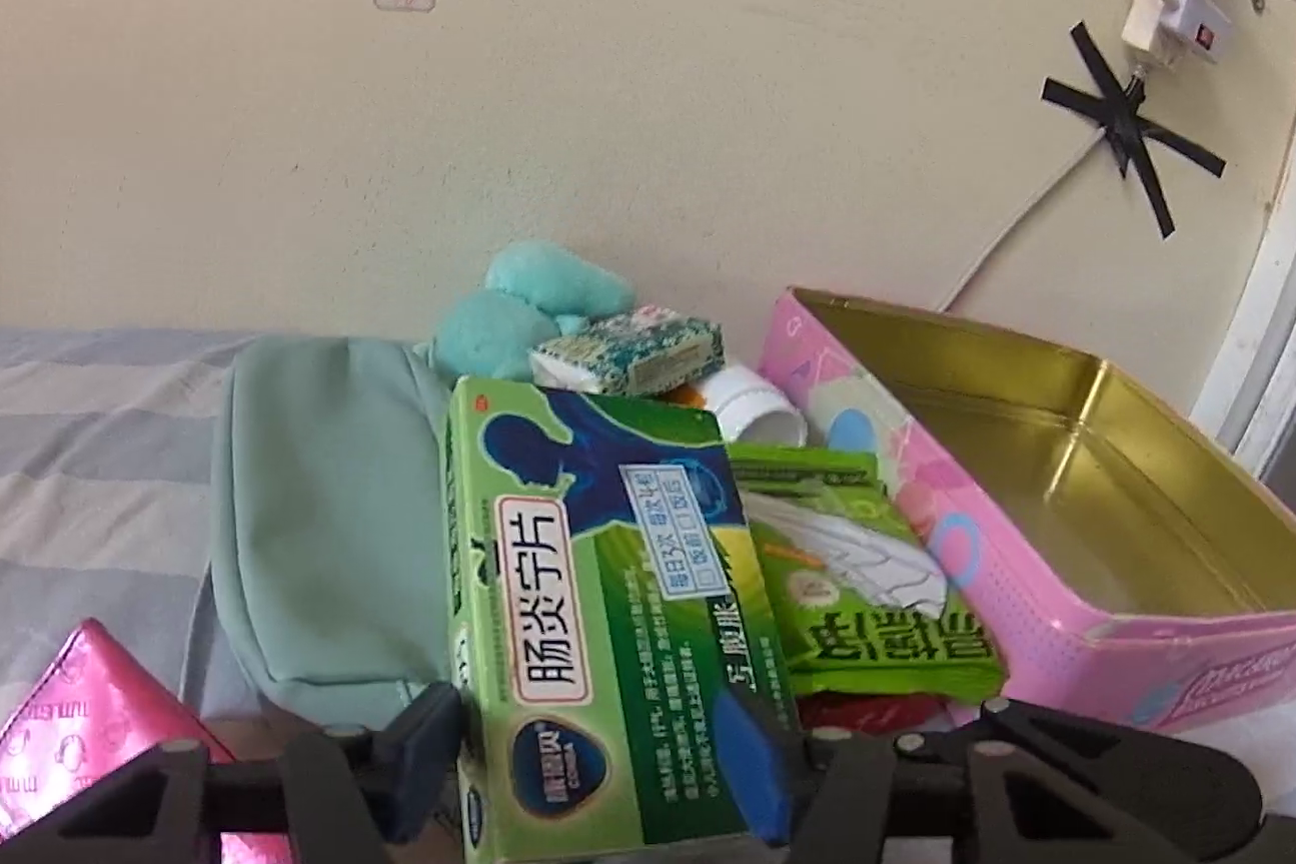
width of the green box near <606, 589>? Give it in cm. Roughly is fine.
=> 7
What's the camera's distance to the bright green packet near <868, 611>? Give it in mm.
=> 213
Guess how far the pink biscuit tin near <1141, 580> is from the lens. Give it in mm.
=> 356
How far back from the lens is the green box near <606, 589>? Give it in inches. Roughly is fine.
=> 6
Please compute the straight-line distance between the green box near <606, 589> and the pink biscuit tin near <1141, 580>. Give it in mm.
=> 382
